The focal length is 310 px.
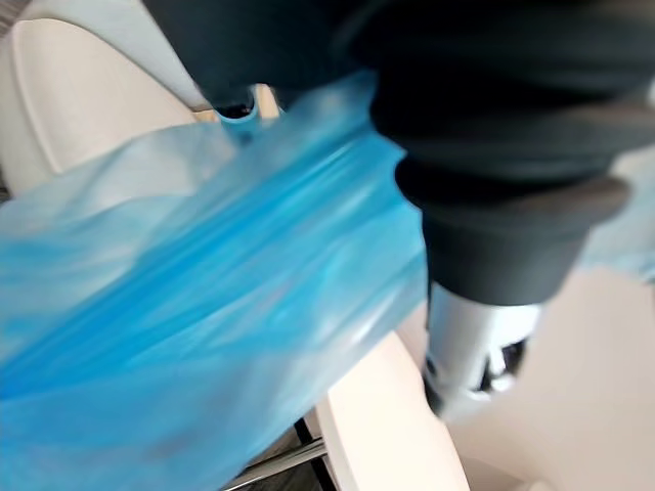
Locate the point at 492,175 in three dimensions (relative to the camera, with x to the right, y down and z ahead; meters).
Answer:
(0.030, -0.015, 0.060)

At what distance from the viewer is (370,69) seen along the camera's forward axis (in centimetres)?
6.4

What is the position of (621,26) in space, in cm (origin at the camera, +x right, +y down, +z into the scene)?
(3.9, -3.1, 4.1)

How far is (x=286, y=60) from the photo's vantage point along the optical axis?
68 mm

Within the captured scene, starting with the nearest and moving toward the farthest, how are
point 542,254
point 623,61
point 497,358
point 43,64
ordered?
point 623,61
point 542,254
point 497,358
point 43,64

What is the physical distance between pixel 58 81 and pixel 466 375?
75.1 centimetres

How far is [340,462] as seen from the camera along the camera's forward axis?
319 millimetres

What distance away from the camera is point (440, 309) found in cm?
9.0

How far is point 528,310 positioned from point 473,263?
22 mm

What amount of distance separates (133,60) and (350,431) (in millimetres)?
889

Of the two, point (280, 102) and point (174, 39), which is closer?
point (174, 39)

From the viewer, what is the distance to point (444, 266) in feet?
0.26

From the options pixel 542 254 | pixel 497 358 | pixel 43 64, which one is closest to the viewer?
pixel 542 254

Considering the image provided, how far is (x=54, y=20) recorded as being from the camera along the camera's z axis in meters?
0.59

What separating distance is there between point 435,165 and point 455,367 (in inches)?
2.58

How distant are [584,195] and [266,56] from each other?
0.07 m

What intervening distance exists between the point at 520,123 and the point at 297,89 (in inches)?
1.99

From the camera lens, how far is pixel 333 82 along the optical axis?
74 millimetres

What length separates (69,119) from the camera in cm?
50.3

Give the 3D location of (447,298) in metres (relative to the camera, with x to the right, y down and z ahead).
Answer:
(0.031, 0.012, 0.085)

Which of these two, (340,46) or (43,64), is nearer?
(340,46)

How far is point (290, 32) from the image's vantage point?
61 millimetres

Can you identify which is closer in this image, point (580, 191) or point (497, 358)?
point (580, 191)
